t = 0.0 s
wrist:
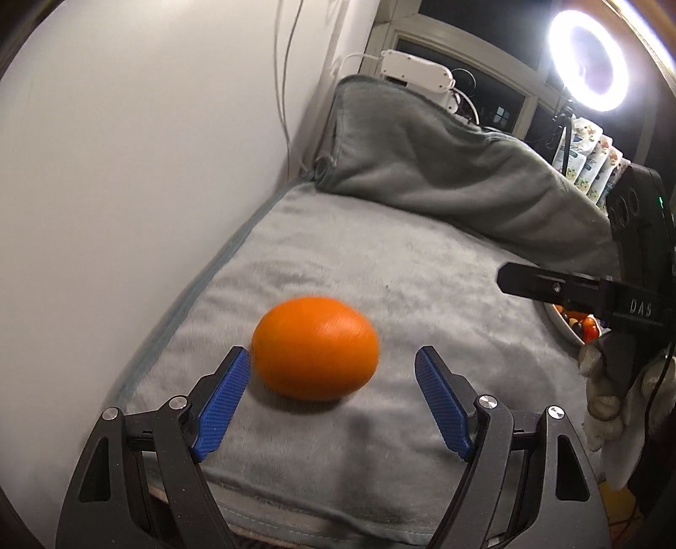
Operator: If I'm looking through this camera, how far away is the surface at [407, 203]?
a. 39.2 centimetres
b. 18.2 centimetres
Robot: a
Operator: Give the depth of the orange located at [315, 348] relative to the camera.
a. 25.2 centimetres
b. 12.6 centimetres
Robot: b
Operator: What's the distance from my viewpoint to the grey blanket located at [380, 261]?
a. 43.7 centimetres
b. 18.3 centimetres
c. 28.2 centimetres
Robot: c
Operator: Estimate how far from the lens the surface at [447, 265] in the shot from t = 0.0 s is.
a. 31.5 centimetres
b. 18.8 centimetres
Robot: a
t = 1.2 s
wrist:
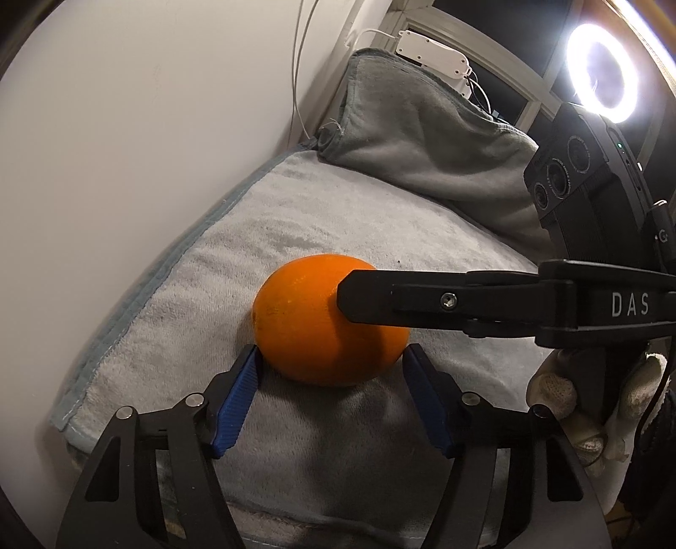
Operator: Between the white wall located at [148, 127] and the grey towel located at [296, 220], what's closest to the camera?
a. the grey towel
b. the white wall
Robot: b
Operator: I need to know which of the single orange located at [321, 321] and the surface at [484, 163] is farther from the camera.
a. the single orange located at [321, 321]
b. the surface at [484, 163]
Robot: b
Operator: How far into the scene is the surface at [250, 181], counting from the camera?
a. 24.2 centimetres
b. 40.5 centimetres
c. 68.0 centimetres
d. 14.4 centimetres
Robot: a
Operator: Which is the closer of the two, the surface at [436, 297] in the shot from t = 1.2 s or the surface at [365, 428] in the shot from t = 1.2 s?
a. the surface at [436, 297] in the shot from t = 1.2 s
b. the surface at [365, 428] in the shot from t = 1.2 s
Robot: a
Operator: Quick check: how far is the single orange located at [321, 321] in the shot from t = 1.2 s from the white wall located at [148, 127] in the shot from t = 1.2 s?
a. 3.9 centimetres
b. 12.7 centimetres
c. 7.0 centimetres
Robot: b
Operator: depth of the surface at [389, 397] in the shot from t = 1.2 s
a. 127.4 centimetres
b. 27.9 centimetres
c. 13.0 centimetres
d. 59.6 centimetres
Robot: c
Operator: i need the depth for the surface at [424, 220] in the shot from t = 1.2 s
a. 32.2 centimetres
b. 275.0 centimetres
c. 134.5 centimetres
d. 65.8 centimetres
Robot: a
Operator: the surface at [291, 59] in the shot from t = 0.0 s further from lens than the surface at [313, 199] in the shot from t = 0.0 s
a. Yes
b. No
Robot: b
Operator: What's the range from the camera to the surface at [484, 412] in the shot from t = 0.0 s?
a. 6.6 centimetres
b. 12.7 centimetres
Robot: a
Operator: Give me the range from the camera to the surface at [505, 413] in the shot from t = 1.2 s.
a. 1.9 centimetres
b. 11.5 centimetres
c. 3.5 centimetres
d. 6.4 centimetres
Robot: d
